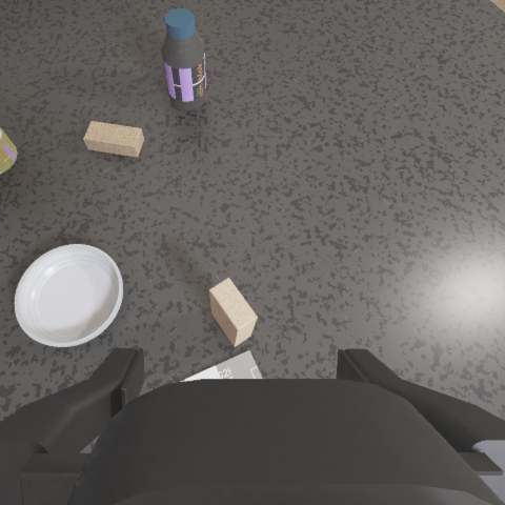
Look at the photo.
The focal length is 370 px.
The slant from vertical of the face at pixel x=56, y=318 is 90°.
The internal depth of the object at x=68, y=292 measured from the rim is 1.8 cm.
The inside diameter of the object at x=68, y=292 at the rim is 9.3 cm.
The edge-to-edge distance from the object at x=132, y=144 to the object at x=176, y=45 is 6.1 cm.
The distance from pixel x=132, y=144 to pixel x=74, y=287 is 17.0 cm.
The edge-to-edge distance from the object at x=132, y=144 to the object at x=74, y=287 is 12.7 cm.
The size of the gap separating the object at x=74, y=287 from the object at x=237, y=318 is 8.3 cm.
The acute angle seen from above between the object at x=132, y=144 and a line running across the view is 9°.
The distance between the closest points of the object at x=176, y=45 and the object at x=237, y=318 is 25.1 cm.
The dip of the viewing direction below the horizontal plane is 66°.
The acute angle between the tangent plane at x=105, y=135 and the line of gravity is 90°.
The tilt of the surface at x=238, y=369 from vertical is 90°.
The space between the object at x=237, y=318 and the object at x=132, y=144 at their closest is 20.3 cm.
